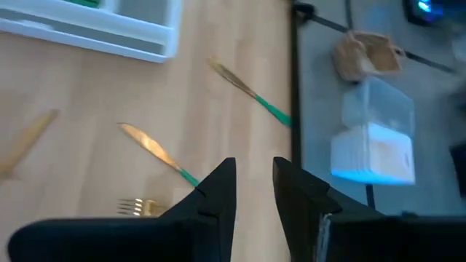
Q: Looking at the image, how far left or right of the fingertips is the knife at (220, 69)?
A. right: 0.036m
B. left: 0.036m
A: B
Q: Along the gripper's pointing direction, would the green handle at (284, 118) lie beyond a 0.2m advance?
A. No
B. Yes
A: B
Q: Q: lateral offset of the fork at (133, 207) from the end effector's fingertips.
A. left: 0.171m
B. right: 0.171m
A: A
Q: can u tell if the green handle at (284, 118) is left or right of gripper
A. left
B. right
A: B
Q: How far forward until the jaws are level with the fork at (133, 207)?
A. 0.217m
B. 0.373m
A: A
Q: Depth estimate for the knife at (220, 69), please.
A. 0.749m
B. 1.105m
C. 1.630m
D. 0.507m
A: D
